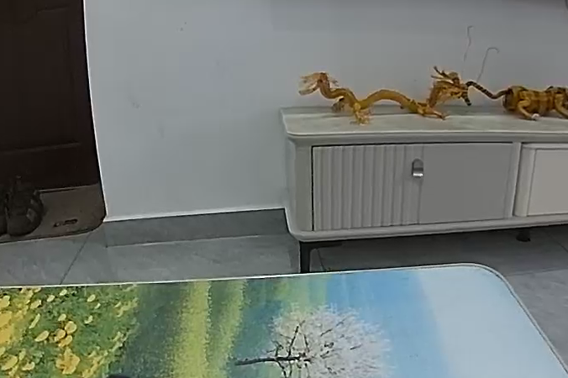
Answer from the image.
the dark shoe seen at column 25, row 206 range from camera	1.655 m.
